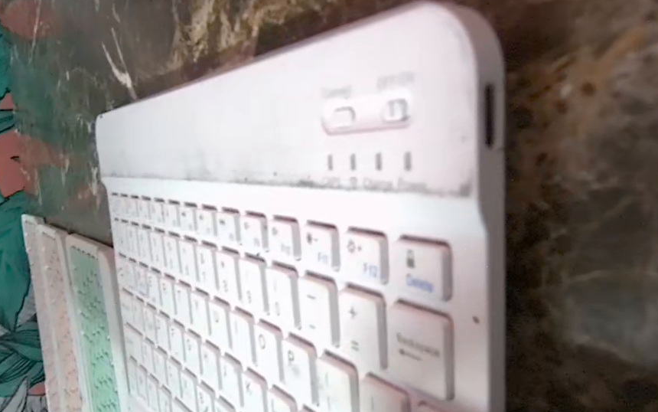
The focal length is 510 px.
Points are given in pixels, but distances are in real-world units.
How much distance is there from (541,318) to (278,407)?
0.281 ft

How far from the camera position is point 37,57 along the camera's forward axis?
0.48m

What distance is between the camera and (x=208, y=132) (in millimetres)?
171

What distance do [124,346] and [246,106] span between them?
0.642 feet

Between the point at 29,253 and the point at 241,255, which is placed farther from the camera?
the point at 29,253

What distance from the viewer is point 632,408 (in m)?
0.07

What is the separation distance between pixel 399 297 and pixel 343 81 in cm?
4.3

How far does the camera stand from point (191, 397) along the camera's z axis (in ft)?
0.69

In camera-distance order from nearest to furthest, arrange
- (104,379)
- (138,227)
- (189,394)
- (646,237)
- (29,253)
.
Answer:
(646,237), (189,394), (138,227), (104,379), (29,253)

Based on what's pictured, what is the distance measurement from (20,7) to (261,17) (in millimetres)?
471

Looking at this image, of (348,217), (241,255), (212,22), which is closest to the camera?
(348,217)

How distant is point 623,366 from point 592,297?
0.035 ft

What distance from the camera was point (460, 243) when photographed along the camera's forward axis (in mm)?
83

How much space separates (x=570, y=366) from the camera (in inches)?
3.16

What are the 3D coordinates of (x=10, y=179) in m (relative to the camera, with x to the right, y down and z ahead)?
(-0.401, -0.029, 0.719)

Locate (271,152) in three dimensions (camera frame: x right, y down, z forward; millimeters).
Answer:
(-14, -12, 137)

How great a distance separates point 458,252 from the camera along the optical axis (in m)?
0.08

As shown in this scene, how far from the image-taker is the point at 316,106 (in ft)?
0.39

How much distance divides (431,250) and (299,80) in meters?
0.05

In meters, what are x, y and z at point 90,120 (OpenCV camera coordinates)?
(-0.146, -0.049, 0.348)

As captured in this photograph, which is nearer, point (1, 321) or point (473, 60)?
point (473, 60)

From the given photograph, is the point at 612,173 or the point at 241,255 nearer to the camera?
the point at 612,173

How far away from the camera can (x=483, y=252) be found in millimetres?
80
